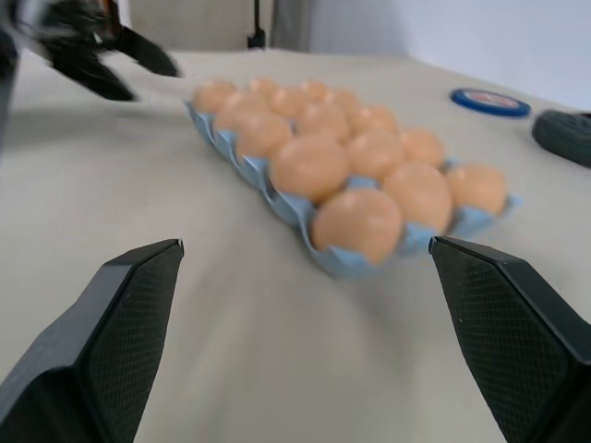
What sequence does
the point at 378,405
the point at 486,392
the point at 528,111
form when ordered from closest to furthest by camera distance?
1. the point at 486,392
2. the point at 378,405
3. the point at 528,111

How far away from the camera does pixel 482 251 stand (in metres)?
0.082

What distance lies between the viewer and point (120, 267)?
0.074 meters

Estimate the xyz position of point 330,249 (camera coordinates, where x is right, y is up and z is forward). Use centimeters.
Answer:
(1.9, -1.3, 17.3)

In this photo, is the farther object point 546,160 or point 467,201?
point 546,160

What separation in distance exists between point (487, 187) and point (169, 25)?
0.909 metres

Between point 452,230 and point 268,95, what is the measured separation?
0.179 metres

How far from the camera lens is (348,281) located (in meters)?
0.200

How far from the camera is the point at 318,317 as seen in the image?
0.176 m

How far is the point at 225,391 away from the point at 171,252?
0.069 metres

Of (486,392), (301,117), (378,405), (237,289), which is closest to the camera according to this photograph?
(486,392)

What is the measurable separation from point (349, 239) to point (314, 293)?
0.123ft

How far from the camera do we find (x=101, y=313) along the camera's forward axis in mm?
61

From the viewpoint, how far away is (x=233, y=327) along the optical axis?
16.3cm

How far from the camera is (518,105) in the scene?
0.521 meters

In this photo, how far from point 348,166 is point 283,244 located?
0.199 feet

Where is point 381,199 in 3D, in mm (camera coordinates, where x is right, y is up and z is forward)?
(45, 11, 180)

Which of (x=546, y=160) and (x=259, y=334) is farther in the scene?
(x=546, y=160)

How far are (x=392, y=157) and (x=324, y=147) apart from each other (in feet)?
0.145

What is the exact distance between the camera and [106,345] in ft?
0.199

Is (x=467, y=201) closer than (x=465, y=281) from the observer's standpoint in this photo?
No

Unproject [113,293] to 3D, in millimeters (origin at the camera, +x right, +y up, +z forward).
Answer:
(-32, -13, 66)

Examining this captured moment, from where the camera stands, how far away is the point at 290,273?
20.1cm
